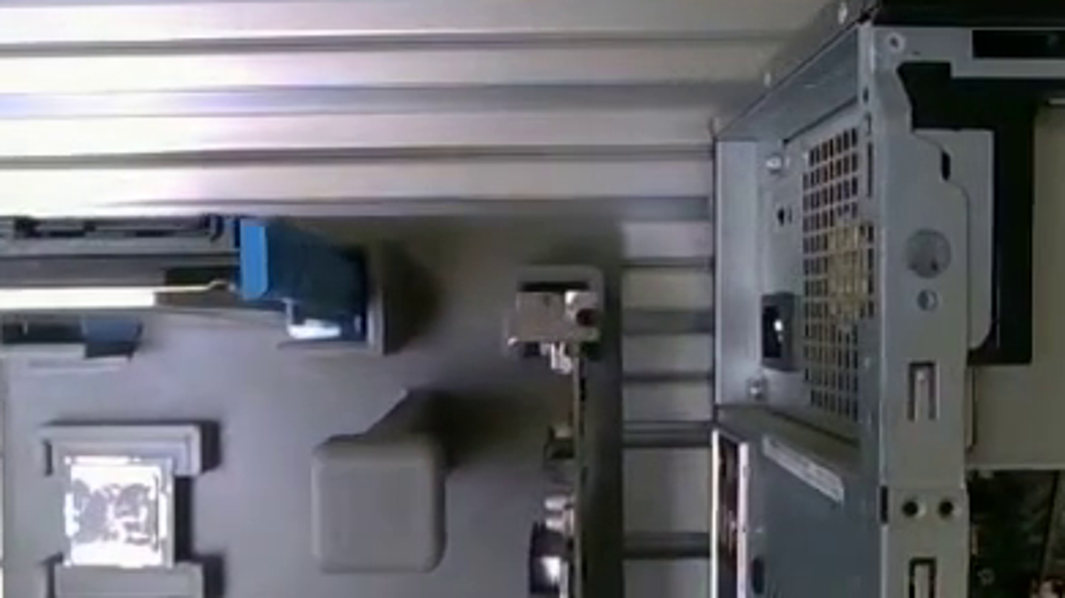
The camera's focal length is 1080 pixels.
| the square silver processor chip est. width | 3.7 cm. |
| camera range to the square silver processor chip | 36.2 cm. |
